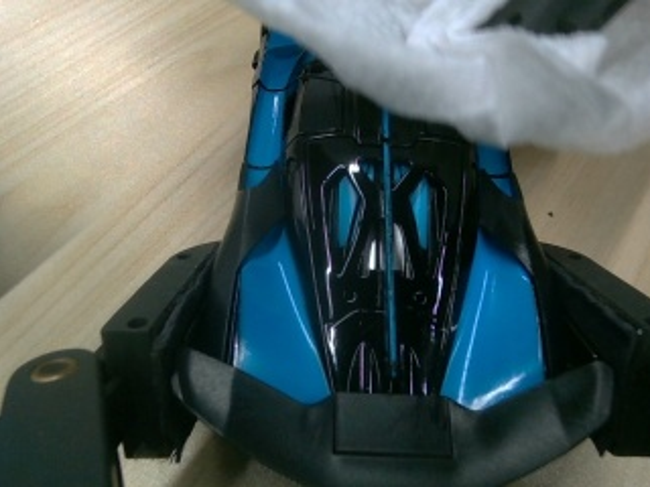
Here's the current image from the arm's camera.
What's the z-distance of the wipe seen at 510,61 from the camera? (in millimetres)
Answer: 88
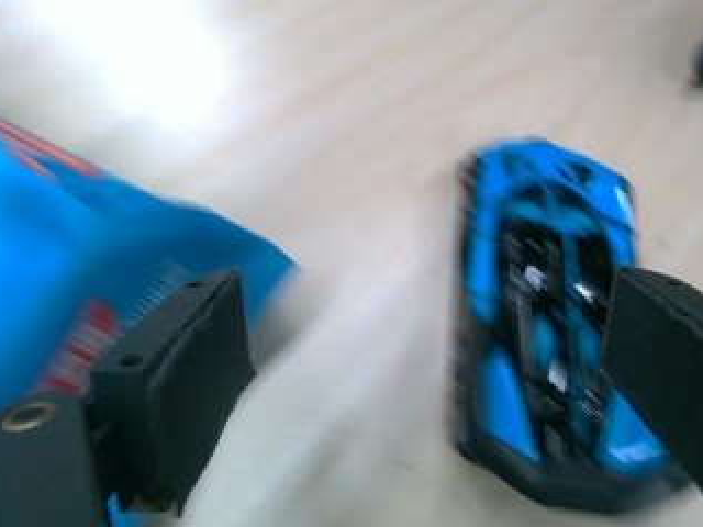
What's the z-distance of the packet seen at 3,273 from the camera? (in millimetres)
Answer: 129
